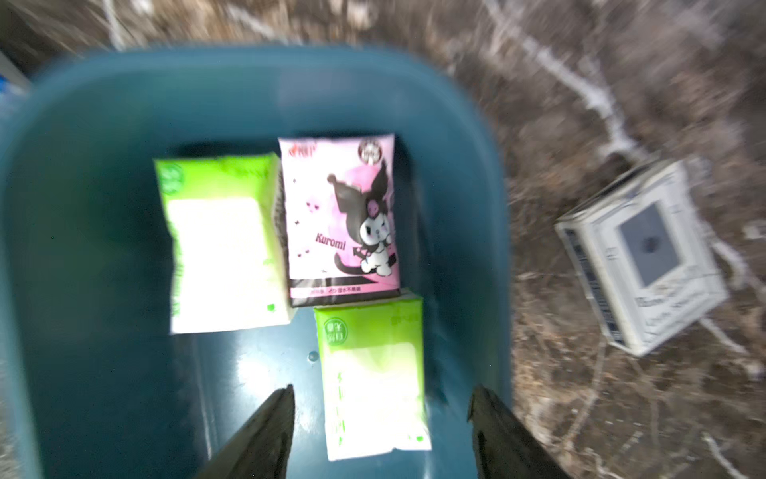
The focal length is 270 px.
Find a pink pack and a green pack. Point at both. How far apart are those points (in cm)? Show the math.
Pink pack: pixel (339, 173), depth: about 12.0 cm
Green pack: pixel (219, 193), depth: about 11.3 cm
Gap across the image: about 5.0 cm
Depth gap = 12.0 - 11.3 = 0.7 cm
Total distance = sqrt(gap across the image^2 + depth gap^2) = sqrt(5.0^2 + 0.7^2) = 5.0 cm
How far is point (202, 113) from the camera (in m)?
0.10
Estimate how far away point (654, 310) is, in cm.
16.0
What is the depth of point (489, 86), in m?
0.16
